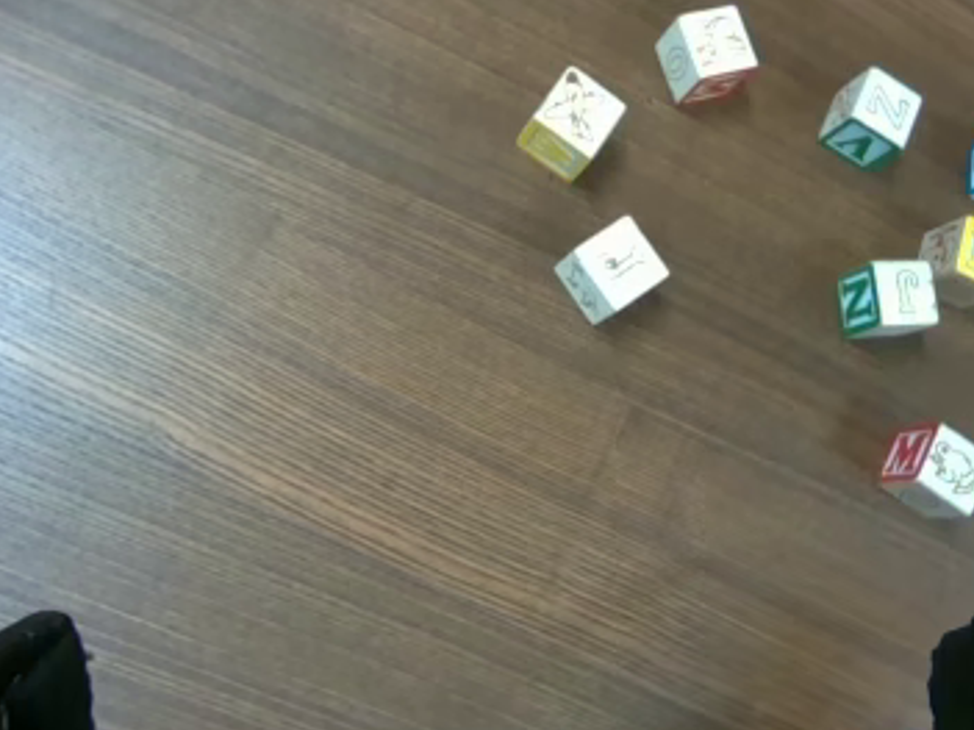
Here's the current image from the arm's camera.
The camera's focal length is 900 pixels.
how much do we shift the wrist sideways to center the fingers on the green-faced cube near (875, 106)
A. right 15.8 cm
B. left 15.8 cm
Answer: A. right 15.8 cm
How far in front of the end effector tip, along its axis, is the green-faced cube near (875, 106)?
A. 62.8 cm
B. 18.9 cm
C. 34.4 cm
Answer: C. 34.4 cm
